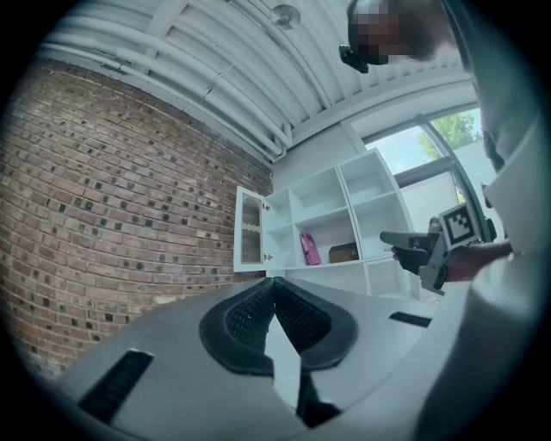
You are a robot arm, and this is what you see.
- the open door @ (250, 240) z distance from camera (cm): 96.3
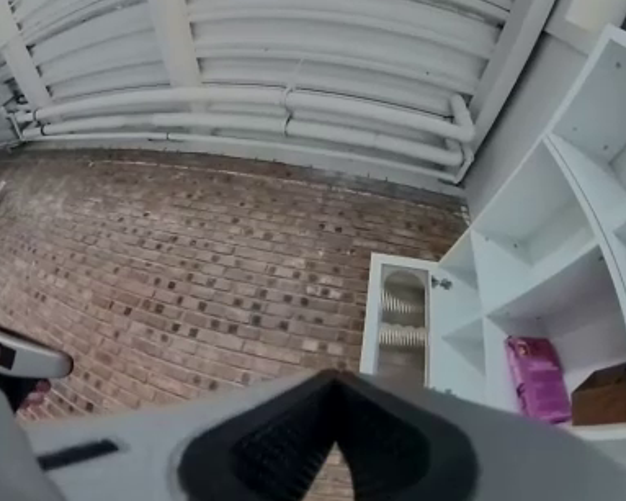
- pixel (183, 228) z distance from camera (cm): 124.8
